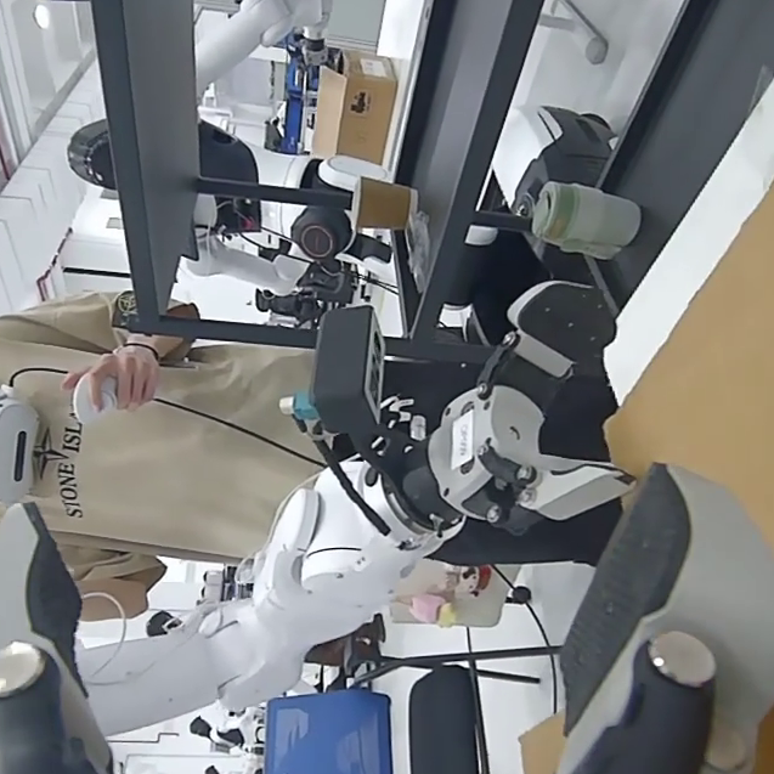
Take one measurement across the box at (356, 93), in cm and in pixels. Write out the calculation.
Physical size ≈ 28.1 cm
Endpoints: (348, 157), (362, 53)
Size in pixels = √((362 − 348)² + (157 − 53)²) = 105 px
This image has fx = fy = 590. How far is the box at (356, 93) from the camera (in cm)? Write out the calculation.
Distance from the camera = focal length × physical size ÷ size in pixels = 590 × 28.1 ÷ 105 = 157.9 cm
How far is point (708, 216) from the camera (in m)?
0.437
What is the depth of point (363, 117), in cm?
150.3
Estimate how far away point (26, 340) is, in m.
0.826
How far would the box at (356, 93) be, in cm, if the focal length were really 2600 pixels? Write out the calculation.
Distance from the camera = focal length × physical size ÷ size in pixels = 2600 × 28.1 ÷ 105 = 695.8 cm
